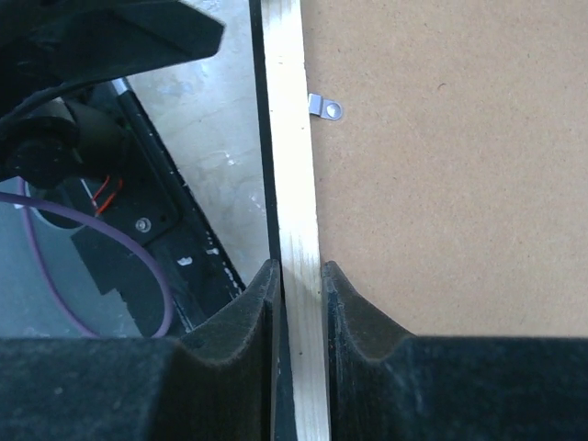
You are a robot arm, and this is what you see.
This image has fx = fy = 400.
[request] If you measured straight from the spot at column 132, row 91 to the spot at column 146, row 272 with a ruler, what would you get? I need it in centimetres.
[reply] I'd say 16.8 cm.
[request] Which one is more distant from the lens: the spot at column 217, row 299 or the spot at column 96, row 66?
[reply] Looks like the spot at column 217, row 299.
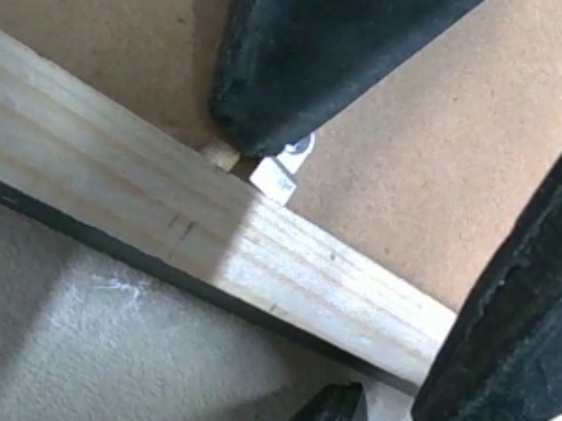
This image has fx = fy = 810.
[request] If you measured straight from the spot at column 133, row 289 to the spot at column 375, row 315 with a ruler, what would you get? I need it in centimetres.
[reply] I'd say 3.7 cm.
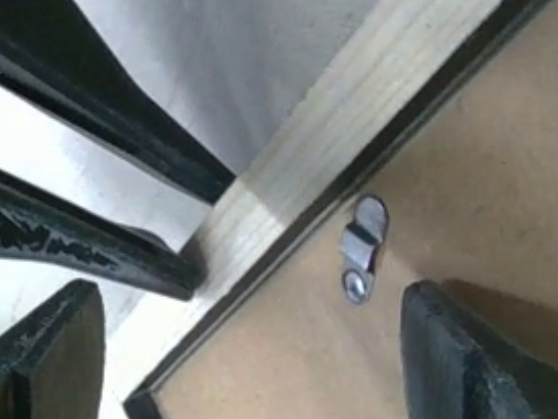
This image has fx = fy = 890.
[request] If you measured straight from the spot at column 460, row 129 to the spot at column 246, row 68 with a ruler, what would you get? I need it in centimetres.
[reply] I'd say 6.6 cm.
